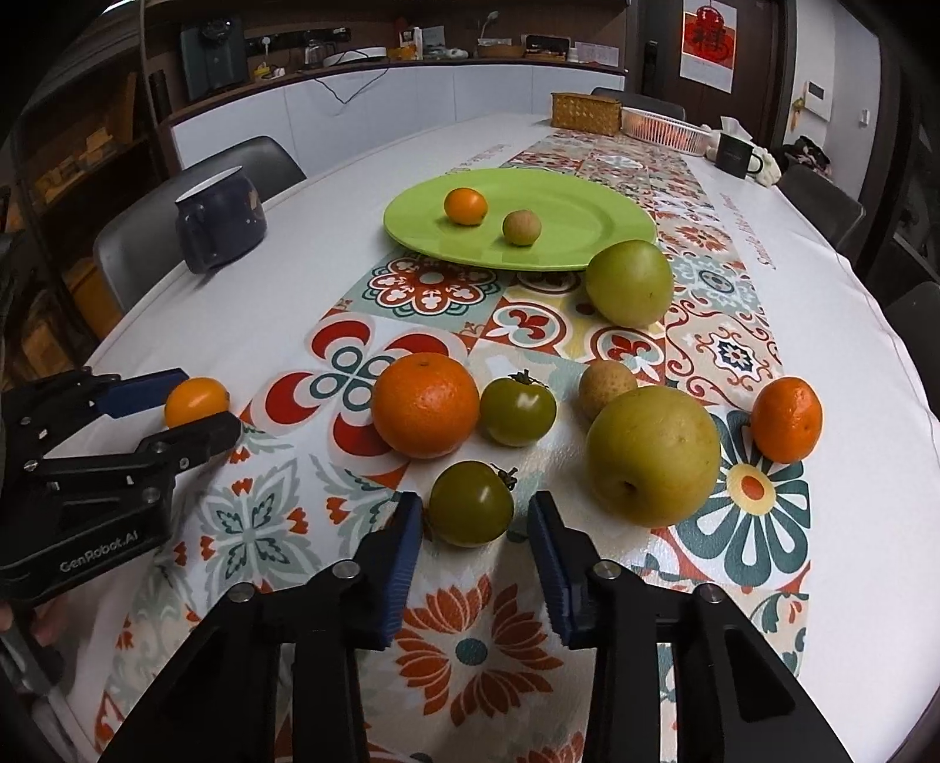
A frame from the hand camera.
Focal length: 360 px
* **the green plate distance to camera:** 25.3 centimetres
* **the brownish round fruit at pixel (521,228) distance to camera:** 22.4 centimetres
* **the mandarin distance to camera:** 11.4 centimetres
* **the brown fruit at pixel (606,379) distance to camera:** 13.8 centimetres
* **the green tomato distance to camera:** 10.9 centimetres
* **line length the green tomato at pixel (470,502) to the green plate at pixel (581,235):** 23.3 centimetres
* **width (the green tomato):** 2.8 centimetres
